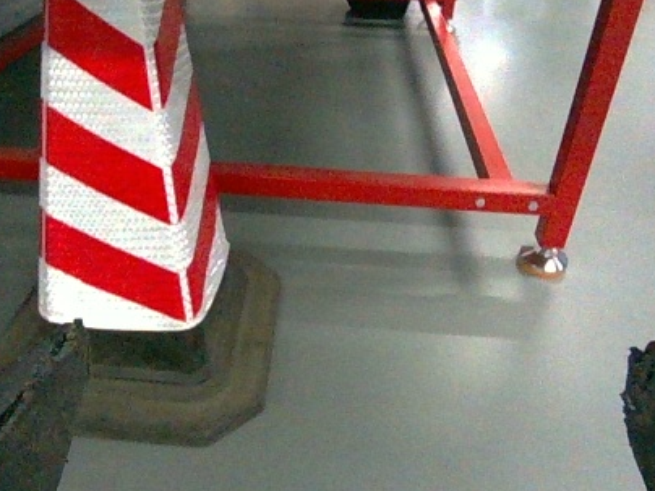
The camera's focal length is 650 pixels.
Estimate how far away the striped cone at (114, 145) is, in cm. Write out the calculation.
Actual size ≈ 19.7 cm
Endpoints: (42, 145), (206, 145)
Size in pixels = 206 - 42 = 164 px
Distance from the camera = focal length * actual size / size in pixels = 650 * 19.7 / 164 = 78.1 cm
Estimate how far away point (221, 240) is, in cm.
89.4
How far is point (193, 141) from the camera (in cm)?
78.0
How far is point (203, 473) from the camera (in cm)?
72.1
